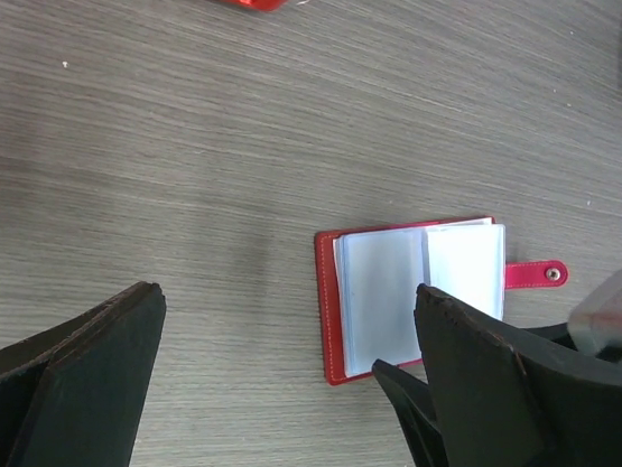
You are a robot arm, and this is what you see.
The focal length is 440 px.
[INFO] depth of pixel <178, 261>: 25.5 centimeters.
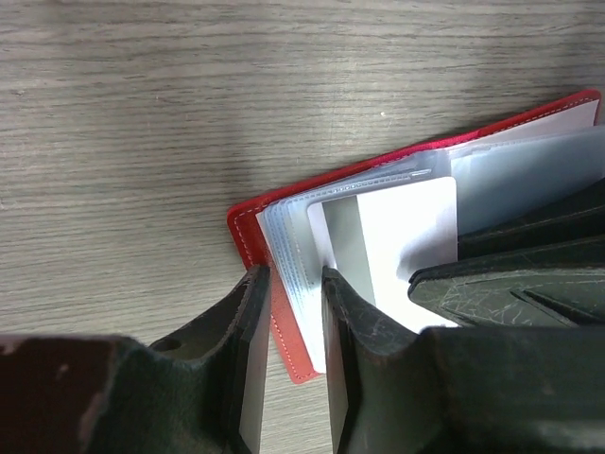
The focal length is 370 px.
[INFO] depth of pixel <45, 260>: 12.8 centimeters.
